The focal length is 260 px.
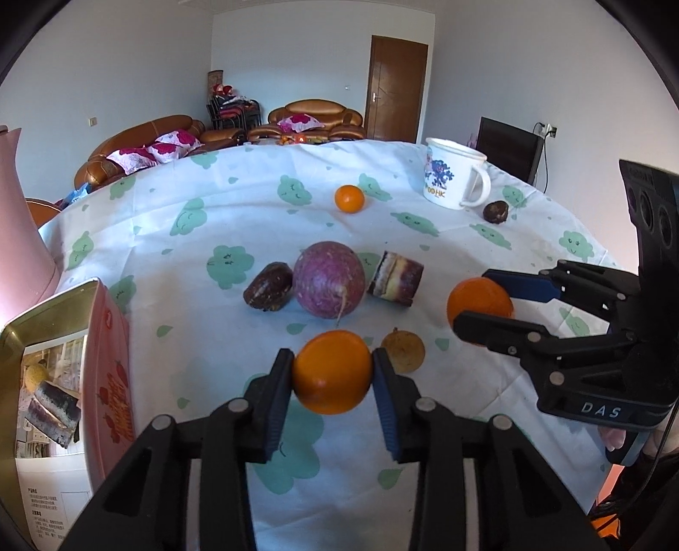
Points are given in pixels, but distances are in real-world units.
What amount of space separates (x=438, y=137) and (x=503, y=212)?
3653mm

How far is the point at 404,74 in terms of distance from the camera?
3.15 m

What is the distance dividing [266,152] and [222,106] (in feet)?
12.83

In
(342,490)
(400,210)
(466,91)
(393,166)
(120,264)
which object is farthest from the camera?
(466,91)

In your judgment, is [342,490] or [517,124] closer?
[342,490]

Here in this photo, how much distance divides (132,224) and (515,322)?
39.6 centimetres

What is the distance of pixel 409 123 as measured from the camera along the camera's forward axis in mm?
3668

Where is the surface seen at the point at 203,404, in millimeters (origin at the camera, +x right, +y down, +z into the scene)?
(-78, 73, 122)

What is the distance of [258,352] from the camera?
155 mm

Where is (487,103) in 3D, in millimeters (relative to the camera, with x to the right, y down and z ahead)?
(1519, -1794, 1928)

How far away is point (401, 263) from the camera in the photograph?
7.30 inches

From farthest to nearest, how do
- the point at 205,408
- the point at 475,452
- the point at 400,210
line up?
the point at 400,210 → the point at 205,408 → the point at 475,452

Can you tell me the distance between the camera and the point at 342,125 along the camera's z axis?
3166 mm

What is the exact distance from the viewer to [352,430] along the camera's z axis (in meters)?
0.12

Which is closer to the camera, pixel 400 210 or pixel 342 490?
pixel 342 490

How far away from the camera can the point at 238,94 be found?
3307mm

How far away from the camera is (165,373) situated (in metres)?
0.13

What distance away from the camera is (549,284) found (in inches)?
5.05

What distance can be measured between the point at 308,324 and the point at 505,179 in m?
0.48

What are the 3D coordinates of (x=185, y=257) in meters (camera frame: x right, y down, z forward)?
(-0.152, -0.020, 0.227)

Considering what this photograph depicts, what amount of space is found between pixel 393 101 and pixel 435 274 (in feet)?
14.23

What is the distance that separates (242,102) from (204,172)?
3938mm

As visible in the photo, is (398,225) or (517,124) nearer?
(398,225)
